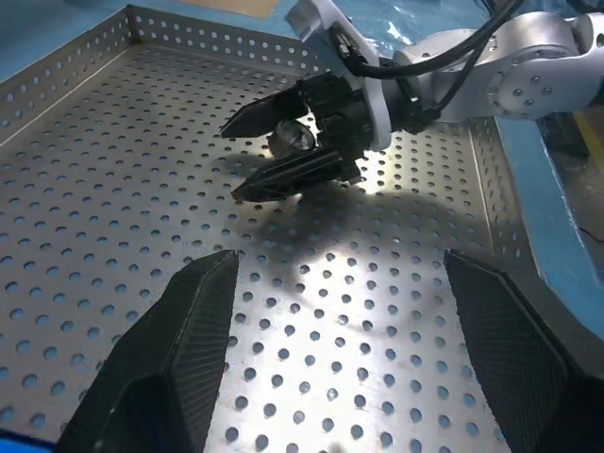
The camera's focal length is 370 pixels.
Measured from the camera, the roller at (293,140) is 28.3 cm away.
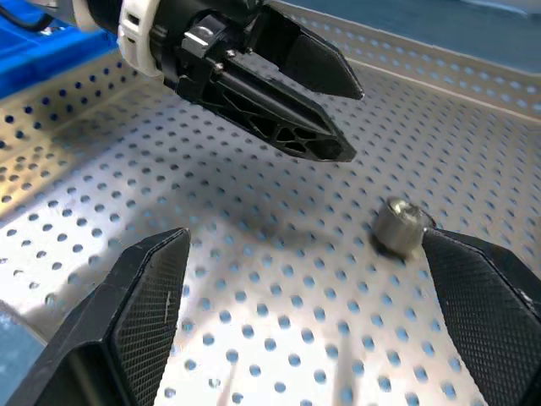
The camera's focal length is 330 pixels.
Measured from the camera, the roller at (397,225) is 21.3 cm away.
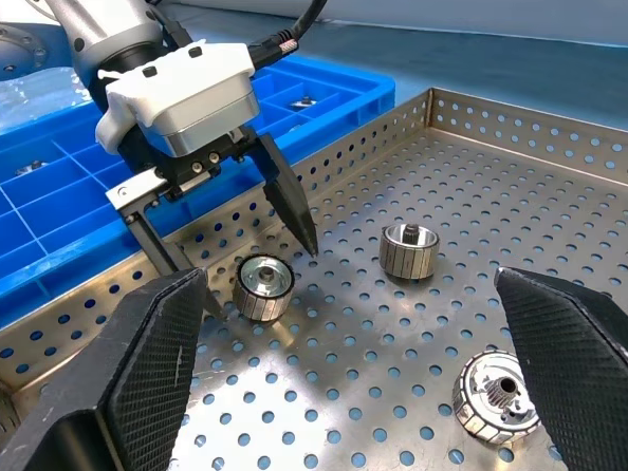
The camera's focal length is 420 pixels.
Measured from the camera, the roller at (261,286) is 23.8 cm away.
